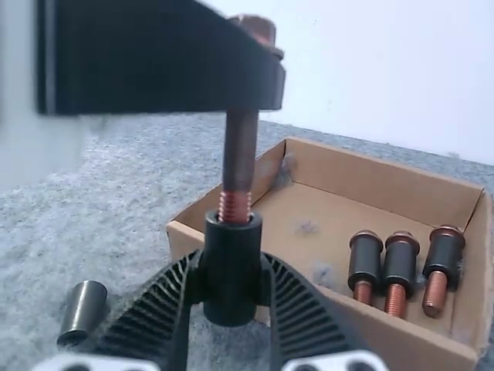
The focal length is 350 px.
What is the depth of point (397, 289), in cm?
19.4
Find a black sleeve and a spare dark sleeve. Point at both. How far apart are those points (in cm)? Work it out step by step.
Black sleeve: pixel (232, 263), depth ≈ 10.9 cm
Spare dark sleeve: pixel (81, 311), depth ≈ 17.9 cm
Difference across the image ≈ 9.1 cm
Depth difference = 17.9 − 10.9 = 7.0 cm
Straight-line distance = √(difference across the image² + depth difference²) = √(9.1² + 7.0²) = 11.5 cm
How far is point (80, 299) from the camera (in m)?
0.184
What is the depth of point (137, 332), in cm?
8.2
